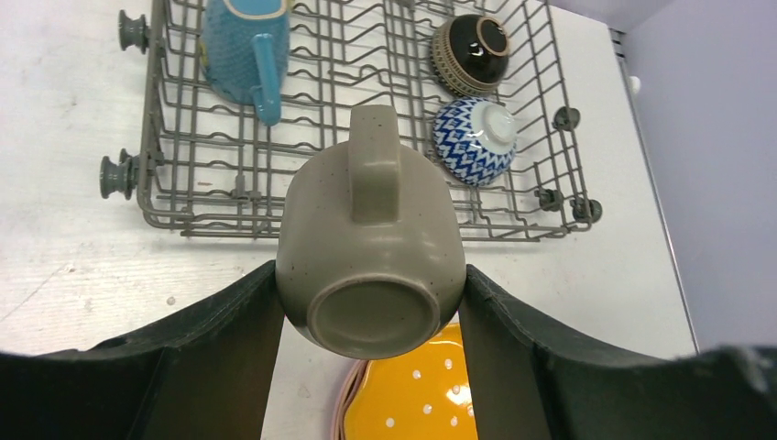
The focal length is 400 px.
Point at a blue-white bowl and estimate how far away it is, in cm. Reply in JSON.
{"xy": [476, 128], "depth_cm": 45.6}
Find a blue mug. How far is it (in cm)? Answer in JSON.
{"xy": [244, 38], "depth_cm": 31.8}
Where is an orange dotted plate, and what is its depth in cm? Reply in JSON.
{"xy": [411, 405], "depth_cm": 35.5}
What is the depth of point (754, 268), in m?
0.617
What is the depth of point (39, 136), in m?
0.324
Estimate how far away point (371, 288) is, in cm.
11.1
